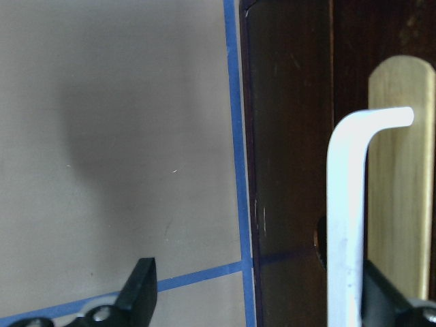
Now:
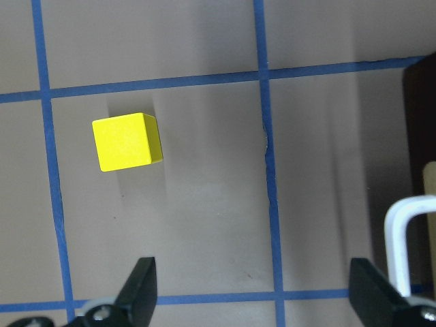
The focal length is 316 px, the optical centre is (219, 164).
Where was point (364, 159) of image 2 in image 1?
[60, 123]
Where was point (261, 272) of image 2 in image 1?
out of view
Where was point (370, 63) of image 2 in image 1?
out of view
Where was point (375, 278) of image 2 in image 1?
on the gripper
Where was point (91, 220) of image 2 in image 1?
out of view
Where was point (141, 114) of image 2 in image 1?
out of view
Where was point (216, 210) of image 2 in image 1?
out of view
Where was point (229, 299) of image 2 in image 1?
out of view
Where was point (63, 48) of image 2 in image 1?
out of view
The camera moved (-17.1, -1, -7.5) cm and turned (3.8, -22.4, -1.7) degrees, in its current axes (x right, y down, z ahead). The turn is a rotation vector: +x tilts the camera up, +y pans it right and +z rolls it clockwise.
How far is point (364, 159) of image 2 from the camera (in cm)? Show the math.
In image 1: (60, 123)
Lens distortion: small
With the camera's turn undone = (60, 123) rotated by (-3.8, 22.4, 1.7) degrees = (197, 145)
Disparity in x = 197 − 364 = -167 px
Pixels from centre = 197 − 219 = -22 px
Depth = (focal length × move right − pixels from centre × move ahead) / disparity = (316 × (-17.1) − (-22) × (-7.5)) / (-167) = (-5403.6 − 165) / (-167) = -5568.6 / (-167) = 33.3 cm
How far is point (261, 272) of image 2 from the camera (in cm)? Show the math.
In image 1: out of view, so can't triangulate
Estimated depth ≈ 34.5 cm
